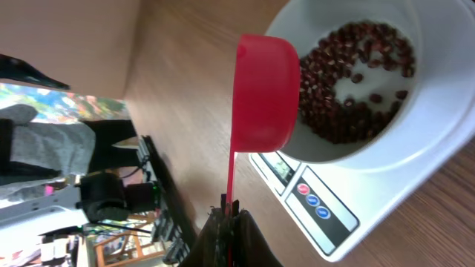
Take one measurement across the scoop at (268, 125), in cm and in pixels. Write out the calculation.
Physical size ≈ 2.6 cm
Edge pixels: (232, 123), (292, 127)
Apparent size = √((292 − 232)² + (127 − 123)²) = 60 px
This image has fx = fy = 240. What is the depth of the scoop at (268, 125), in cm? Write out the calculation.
Distance = focal length × physical size ÷ apparent size = 240 × 2.6 ÷ 60 = 10.4 cm
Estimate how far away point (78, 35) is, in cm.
77.4
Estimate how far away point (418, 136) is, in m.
0.151
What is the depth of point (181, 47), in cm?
52.9
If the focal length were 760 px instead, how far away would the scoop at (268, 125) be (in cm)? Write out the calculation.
Distance = focal length × physical size ÷ apparent size = 760 × 2.6 ÷ 60 = 32.9 cm
